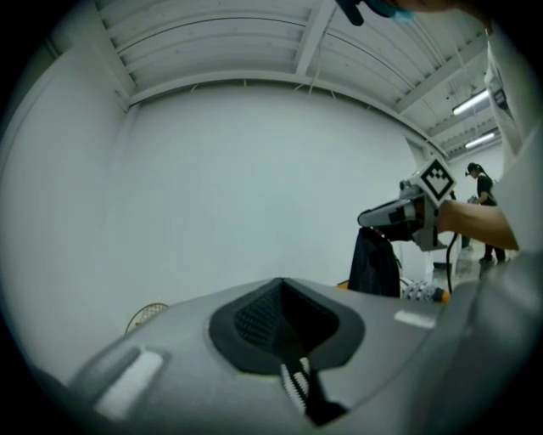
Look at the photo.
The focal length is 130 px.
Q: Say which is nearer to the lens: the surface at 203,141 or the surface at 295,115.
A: the surface at 203,141
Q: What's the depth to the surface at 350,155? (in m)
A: ~1.38 m
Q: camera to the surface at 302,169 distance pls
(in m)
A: ~1.22 m
